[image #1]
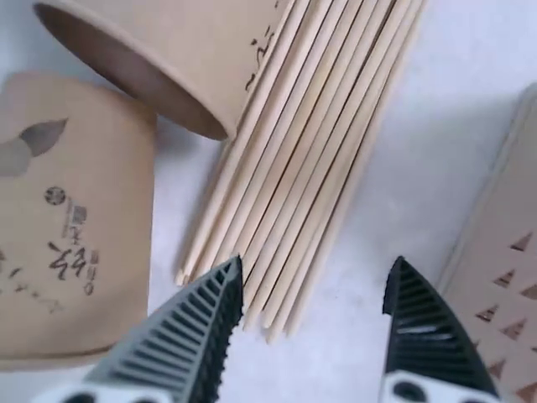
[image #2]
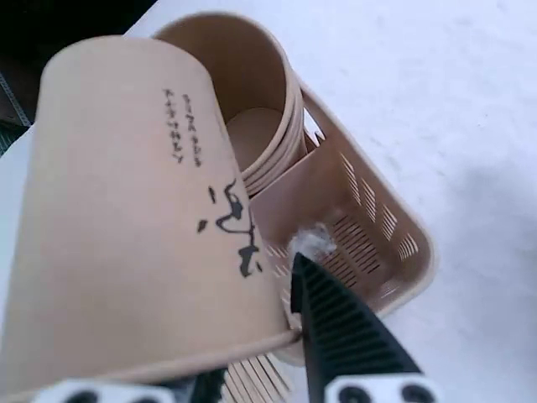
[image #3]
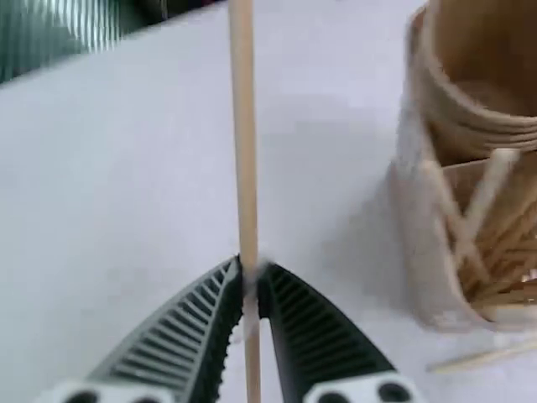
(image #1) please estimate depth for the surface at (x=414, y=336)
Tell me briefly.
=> 9.1 cm from the camera.
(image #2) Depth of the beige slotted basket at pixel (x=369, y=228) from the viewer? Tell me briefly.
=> Roughly 27.2 cm.
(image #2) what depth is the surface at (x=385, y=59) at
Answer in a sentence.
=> The surface at (x=385, y=59) sits about 29.3 cm away.
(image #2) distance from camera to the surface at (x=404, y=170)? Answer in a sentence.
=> I'd say 28.3 cm.
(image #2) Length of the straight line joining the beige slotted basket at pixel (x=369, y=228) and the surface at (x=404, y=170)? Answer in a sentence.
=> I'd say 5.2 cm.
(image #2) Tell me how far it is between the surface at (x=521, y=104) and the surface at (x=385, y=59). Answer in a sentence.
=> They're about 10.0 cm apart.
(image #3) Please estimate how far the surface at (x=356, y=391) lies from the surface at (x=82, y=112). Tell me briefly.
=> Looks like 39.1 cm.
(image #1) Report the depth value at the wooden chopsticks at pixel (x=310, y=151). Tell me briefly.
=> About 16.1 cm from the camera.
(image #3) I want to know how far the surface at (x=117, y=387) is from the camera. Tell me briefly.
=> Roughly 7.9 cm from the viewpoint.
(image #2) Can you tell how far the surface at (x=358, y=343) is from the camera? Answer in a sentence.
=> I'd estimate 12.6 cm.
